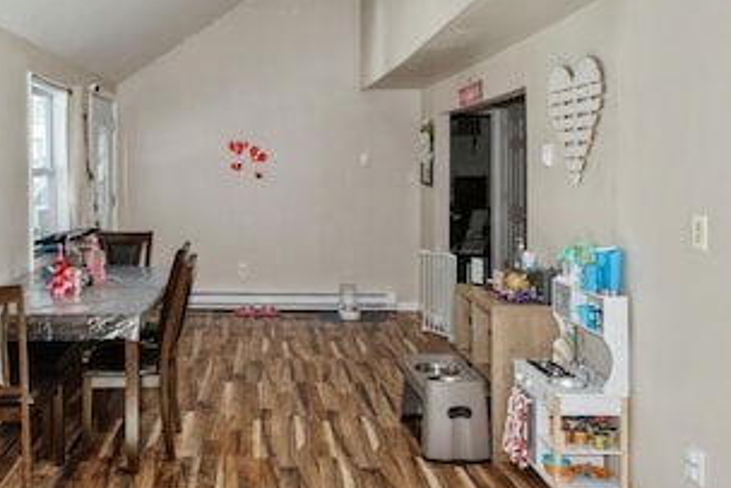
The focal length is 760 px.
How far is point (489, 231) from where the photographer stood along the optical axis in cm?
641

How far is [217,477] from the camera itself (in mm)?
3627

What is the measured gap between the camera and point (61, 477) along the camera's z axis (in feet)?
11.5

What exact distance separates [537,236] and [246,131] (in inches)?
157

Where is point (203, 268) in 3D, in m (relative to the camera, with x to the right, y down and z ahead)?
(-1.68, 0.24, 7.75)

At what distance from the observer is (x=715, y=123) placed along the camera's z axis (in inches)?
109

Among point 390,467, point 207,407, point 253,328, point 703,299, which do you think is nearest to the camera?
point 703,299

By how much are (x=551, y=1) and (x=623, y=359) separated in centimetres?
159

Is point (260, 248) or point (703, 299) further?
point (260, 248)

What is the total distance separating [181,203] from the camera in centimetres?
766

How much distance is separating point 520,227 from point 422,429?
1.90 metres

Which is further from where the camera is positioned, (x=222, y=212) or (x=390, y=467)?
(x=222, y=212)

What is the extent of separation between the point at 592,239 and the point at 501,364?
2.45 ft

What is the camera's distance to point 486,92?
17.4ft

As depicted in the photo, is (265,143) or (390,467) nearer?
(390,467)

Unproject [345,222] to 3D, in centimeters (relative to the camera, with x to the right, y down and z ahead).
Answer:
(-23, -24, 788)

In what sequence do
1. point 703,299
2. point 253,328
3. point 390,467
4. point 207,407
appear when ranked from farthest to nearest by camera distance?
point 253,328 → point 207,407 → point 390,467 → point 703,299

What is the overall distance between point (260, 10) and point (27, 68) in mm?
3590

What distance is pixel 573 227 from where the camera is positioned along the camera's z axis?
13.1 feet

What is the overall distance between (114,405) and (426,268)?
348cm

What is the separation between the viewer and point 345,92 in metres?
7.72

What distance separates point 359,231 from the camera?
790 centimetres

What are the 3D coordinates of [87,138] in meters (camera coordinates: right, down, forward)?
(-2.25, -0.85, 5.88)
